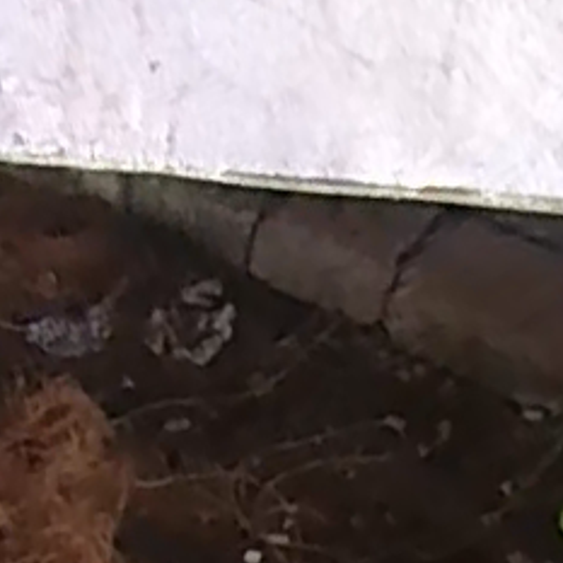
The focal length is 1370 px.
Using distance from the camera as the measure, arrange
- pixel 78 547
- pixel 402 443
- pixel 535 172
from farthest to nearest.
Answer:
pixel 402 443 > pixel 78 547 > pixel 535 172

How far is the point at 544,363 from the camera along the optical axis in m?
0.934

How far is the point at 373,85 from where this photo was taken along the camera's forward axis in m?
0.611

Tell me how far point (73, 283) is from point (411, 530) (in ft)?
0.964

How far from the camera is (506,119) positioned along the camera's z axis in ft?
1.925

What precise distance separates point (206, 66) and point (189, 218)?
1.123 feet

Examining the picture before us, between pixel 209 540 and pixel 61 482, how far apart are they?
5.49 inches

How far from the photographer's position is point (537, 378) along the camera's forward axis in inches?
36.74

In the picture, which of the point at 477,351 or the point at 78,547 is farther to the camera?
the point at 477,351

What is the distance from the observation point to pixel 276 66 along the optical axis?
2.026 ft

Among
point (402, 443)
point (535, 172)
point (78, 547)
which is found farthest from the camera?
point (402, 443)

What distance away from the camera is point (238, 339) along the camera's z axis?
97.0 cm

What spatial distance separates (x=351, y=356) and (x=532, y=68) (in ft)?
1.331

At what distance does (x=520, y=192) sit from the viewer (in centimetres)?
58.7

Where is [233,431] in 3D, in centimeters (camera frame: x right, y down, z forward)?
(-3.2, 10.0, 91.1)

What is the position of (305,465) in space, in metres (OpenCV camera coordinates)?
(0.016, 0.121, 0.901)

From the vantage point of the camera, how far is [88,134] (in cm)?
65.4

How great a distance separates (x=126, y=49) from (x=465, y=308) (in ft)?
1.269

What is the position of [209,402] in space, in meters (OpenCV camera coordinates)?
(-0.050, 0.083, 0.935)

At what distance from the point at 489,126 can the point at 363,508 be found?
36.7 centimetres

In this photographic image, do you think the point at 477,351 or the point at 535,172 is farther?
the point at 477,351

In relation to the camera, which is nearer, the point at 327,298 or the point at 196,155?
the point at 196,155

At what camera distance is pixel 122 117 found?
2.127 ft
